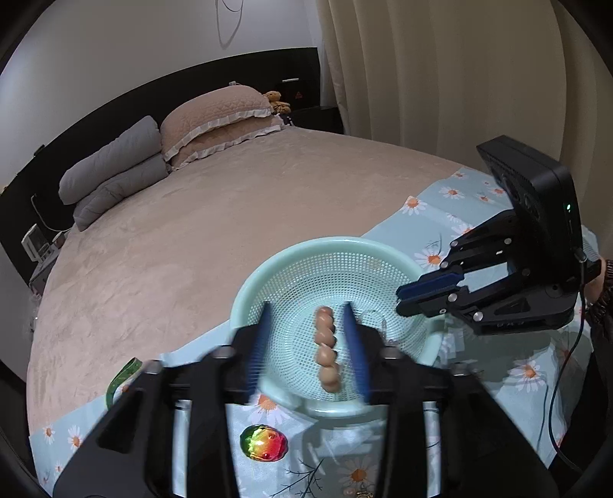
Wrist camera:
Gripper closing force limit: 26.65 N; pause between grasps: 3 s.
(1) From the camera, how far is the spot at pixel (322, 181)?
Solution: 593 millimeters
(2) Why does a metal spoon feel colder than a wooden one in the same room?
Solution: Metal conducts heat away from your hand faster than wood does.
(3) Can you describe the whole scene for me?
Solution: This is a bedroom with a large bed, a dark curved headboard, and grey and pinkish-brown pillows. A blue cloth with daisies is spread across the near part of the bed, with a pale green basket and a few small items on it. One black gripper reaches in from the right, and the jaws of another are blurred in the foreground.
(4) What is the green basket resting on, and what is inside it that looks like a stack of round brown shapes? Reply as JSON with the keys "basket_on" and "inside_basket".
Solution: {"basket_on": "blue cloth with a daisy pattern", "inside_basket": "a row of rounded brown lumps"}
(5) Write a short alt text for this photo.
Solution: Two black grippers work around a pale green basket on a flowery blue cloth laid over a bed.
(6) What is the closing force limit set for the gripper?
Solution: 26.65 N
